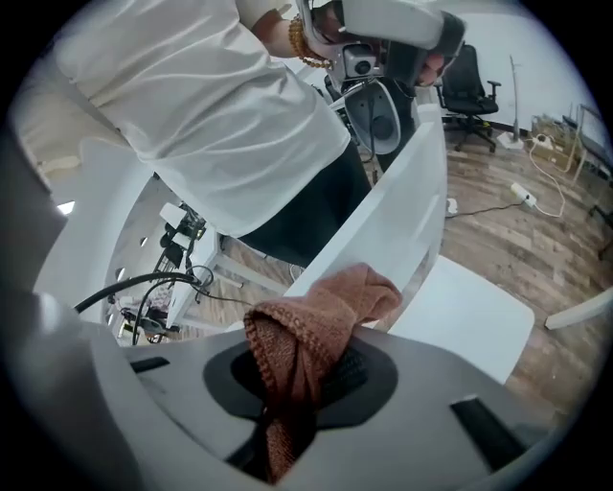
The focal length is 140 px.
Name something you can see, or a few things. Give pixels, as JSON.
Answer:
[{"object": "rust-brown knitted cloth", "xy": [321, 308]}]

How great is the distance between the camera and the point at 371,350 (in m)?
0.061

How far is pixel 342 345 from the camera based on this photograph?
6.6 cm

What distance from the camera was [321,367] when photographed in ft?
0.204

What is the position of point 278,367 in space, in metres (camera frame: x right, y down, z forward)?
(-0.015, 0.064, 0.062)

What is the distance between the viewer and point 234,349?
58mm

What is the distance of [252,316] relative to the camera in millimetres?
74

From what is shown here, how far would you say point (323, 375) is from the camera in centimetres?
6.2

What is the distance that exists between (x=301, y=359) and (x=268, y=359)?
1.7 centimetres

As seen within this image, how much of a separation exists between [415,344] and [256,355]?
84 mm

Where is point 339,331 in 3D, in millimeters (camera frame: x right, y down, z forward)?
(17, 46, 70)

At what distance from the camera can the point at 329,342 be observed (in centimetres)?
6.5

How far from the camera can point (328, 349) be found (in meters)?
0.063

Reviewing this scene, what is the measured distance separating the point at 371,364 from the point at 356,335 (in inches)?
0.91
